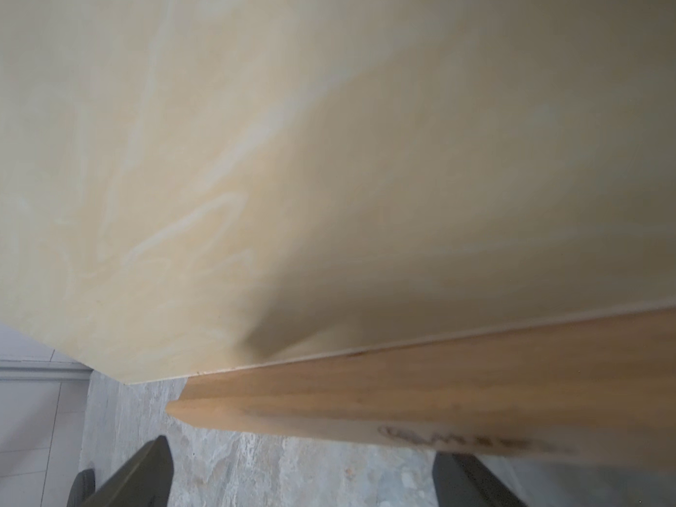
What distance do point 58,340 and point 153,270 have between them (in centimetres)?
15.6

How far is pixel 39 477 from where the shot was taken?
0.537 m

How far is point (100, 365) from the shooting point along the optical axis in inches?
8.12

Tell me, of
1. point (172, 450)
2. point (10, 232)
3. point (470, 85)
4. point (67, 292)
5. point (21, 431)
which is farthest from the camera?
point (21, 431)

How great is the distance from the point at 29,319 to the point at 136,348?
6.5cm

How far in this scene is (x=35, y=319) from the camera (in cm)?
15.4

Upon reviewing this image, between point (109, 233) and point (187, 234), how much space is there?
0.079 feet

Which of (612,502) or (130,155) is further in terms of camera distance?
(612,502)

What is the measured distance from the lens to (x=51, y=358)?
2.001 ft

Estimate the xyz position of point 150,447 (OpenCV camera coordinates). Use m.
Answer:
(-0.048, 0.047, 0.078)

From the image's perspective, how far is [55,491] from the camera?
54.5cm

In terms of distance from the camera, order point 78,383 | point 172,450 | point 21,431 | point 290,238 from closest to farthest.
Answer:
point 290,238, point 172,450, point 21,431, point 78,383

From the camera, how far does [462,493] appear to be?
8.2 centimetres

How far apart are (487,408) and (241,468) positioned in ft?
0.668

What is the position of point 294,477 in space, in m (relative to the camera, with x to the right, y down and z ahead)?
(-0.025, 0.115, 0.176)

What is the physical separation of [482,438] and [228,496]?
8.51 inches

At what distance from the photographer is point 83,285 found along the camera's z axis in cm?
10.5

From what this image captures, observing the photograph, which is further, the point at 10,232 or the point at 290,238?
the point at 10,232

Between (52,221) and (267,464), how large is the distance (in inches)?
6.91

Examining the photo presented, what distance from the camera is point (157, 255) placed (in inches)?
3.12

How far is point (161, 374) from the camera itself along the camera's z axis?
186 mm

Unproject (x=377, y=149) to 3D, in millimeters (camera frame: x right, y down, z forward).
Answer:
(5, -13, 46)

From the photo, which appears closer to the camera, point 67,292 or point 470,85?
point 470,85
